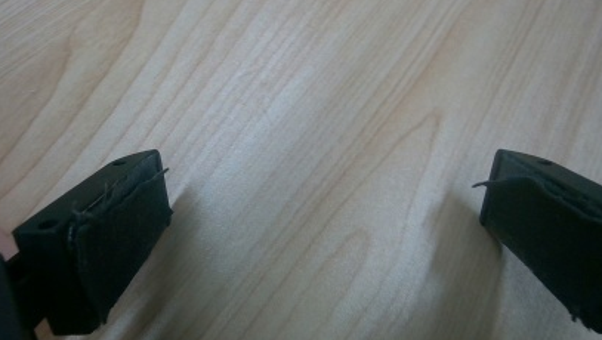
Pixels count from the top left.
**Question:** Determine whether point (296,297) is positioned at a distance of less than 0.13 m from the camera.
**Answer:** yes

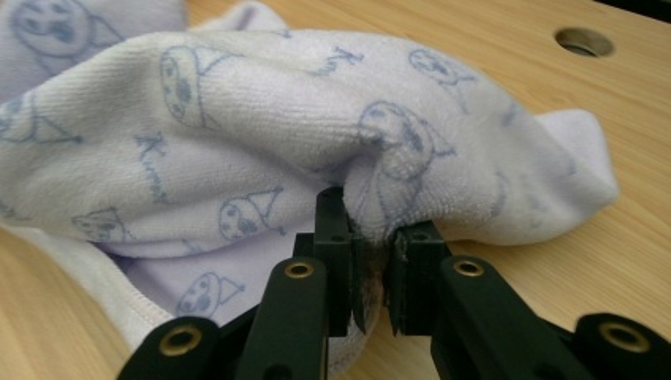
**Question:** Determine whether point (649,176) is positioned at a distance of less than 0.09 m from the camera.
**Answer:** no

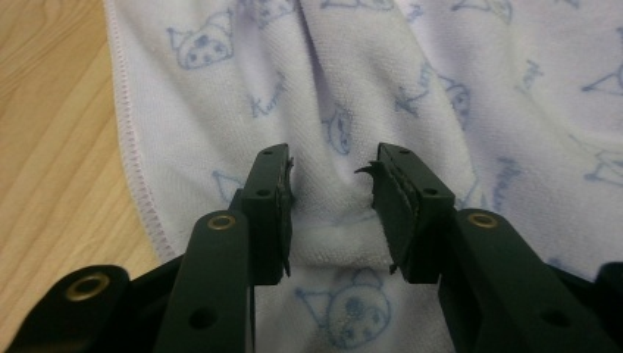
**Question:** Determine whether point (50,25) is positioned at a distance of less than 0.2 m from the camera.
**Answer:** yes

